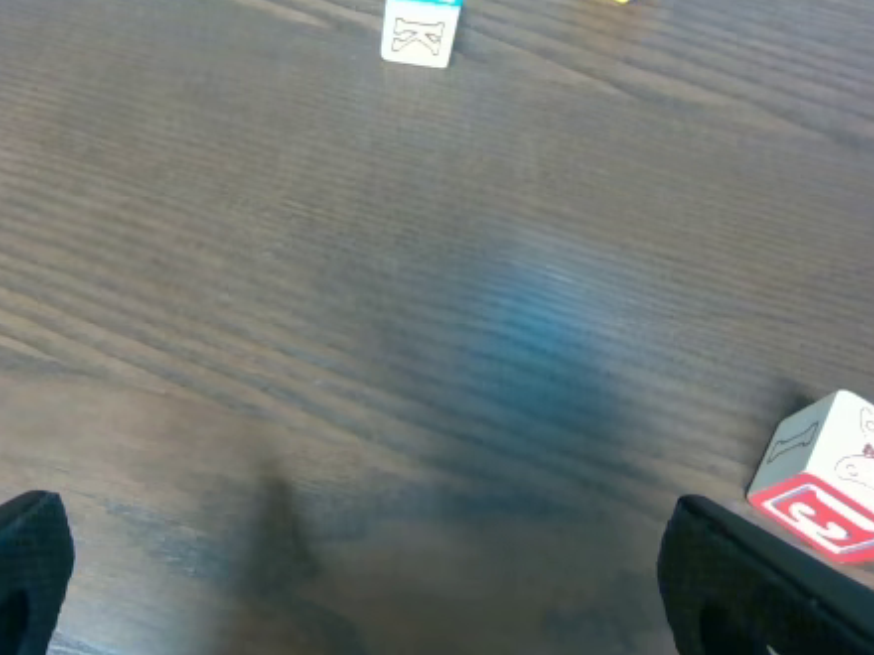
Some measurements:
Q: Does reaching the block at (843, 487) mean moving the hand left or right?
A: right
